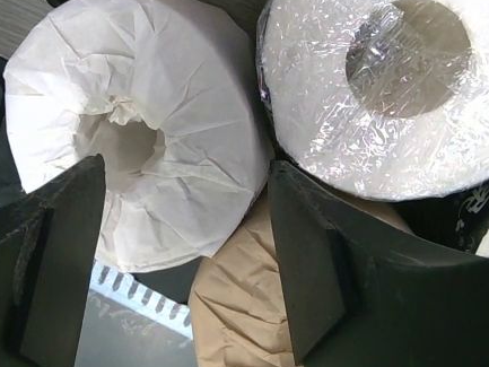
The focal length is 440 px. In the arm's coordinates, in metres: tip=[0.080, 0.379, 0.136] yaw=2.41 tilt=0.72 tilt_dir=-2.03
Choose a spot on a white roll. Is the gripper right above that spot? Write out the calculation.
White roll: at (405, 58)
Where the gripper would land: (191, 165)
Gap right in the image ≈ 0.071 m
Gap up in the image ≈ 0.039 m
Image right, in the arm's axes = (cos(yaw), sin(yaw)) = (cos(2.41), sin(2.41)) = (-0.744, 0.668)
Image up, in the arm's axes = (-sin(yaw), cos(yaw)) = (-0.668, -0.744)
Move = gap right × image right + gap up × image up = 0.071 × (-0.744, 0.668) + 0.039 × (-0.668, -0.744) = (-0.079, 0.018) m
Goal = tip + move = (0.080, 0.379) + (-0.079, 0.018) = (0.001, 0.397) m
Distance to move = √((-0.079)² + 0.018²) = 0.081 m
Lined up (within 0.02 m)? 0.081 ≥ 0.02, so no
